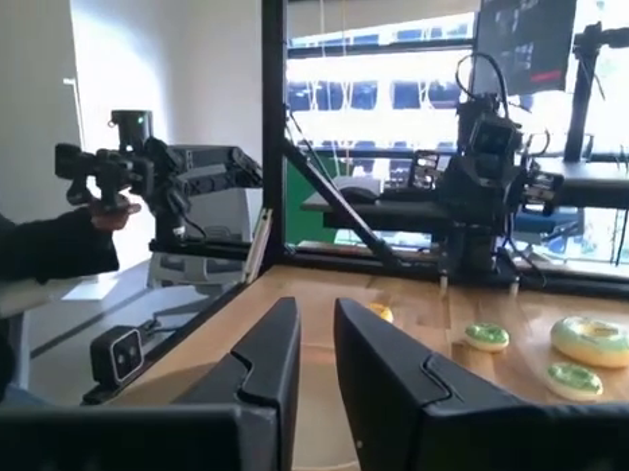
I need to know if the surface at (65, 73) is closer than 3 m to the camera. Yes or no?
Yes.

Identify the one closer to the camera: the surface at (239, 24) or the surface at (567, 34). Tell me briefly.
I'd say the surface at (567, 34).

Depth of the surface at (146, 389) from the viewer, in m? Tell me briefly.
Approximately 0.4 m.

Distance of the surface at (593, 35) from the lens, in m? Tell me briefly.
I'd say 1.3 m.

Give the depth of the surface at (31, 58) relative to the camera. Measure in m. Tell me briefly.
I'd say 2.4 m.

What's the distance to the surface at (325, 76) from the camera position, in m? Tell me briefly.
Around 3.5 m.

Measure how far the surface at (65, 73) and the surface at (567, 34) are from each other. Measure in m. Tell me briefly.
My estimate is 2.5 m.

